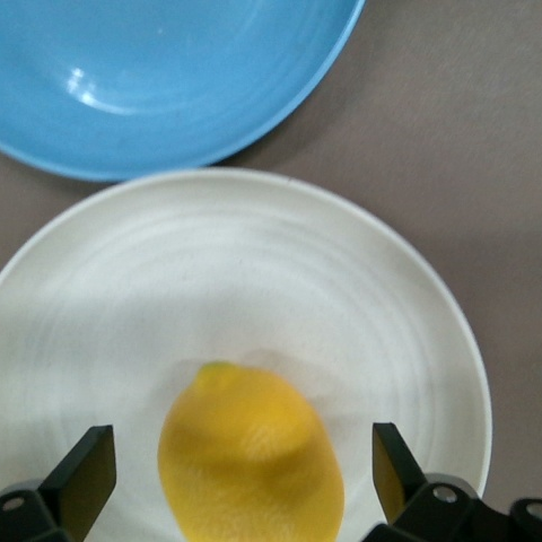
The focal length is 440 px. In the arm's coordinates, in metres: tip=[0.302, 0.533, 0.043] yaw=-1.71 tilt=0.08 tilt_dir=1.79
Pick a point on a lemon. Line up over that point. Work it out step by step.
Lemon: pixel (248, 453)
Going straight down, the gripper lands at: (243, 431)
Offset right in the picture ≈ 0.003 m
Offset up in the picture ≈ -0.001 m
Picture right, in the arm's axes = (cos(yaw), sin(yaw)) = (cos(-1.71), sin(-1.71)) = (-0.139, -0.990)
Picture up, in the arm's axes = (-sin(yaw), cos(yaw)) = (0.990, -0.139)
Move = offset right * picture right + offset up * picture up = 0.003 * (-0.139, -0.990) + (-0.001) * (0.990, -0.139) = (-0.001, -0.003) m
Goal = tip + move = (0.302, 0.533) + (-0.001, -0.003) = (0.301, 0.530) m
Distance to move = sqrt((-0.001)^2 + (-0.003)^2) = 0.003 m
Lined up already (within 0.02 m)? 0.003 < 0.02, so yes
